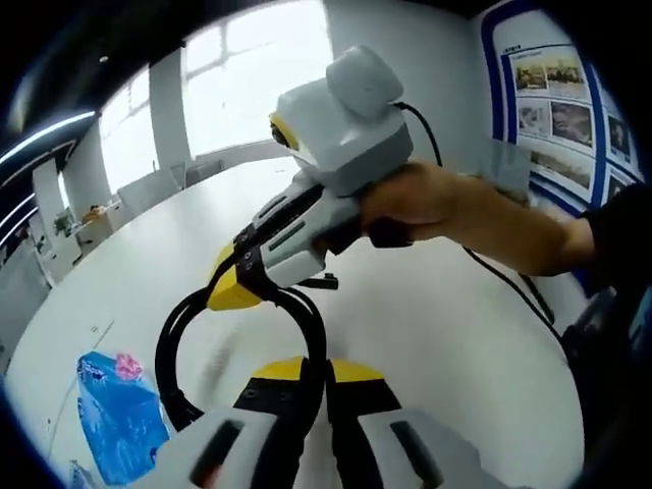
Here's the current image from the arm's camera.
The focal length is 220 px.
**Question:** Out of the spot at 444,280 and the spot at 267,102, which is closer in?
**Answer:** The spot at 444,280.

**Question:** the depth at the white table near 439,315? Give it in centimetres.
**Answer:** 19.3 centimetres.

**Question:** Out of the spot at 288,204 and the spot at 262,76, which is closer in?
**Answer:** The spot at 288,204.

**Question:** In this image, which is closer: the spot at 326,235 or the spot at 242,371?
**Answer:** The spot at 326,235.

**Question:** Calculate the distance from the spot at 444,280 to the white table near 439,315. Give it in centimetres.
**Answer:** 6.0 centimetres.

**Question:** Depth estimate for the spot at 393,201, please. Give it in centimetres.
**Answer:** 11.4 centimetres.

